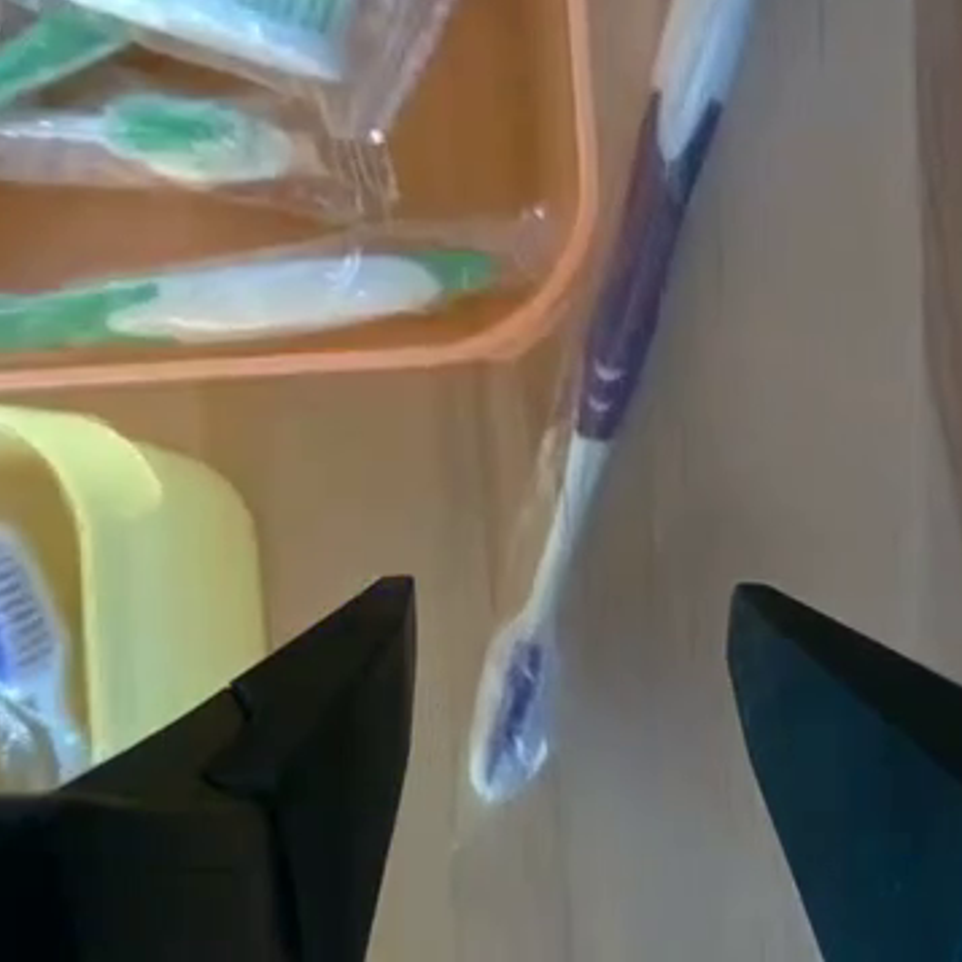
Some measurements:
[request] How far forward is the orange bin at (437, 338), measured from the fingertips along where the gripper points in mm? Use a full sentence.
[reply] Looking down the gripper's axis, the fingertips are behind the orange bin at (437, 338) by 65 millimeters.
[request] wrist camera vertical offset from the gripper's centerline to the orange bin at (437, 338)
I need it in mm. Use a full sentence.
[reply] The vertical component of the orange bin at (437, 338)'s offset from the gripper axis, in the wrist image, is 25 millimeters up.
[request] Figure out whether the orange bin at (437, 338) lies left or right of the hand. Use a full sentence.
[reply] To grasp the orange bin at (437, 338), the jaws have to slide left.
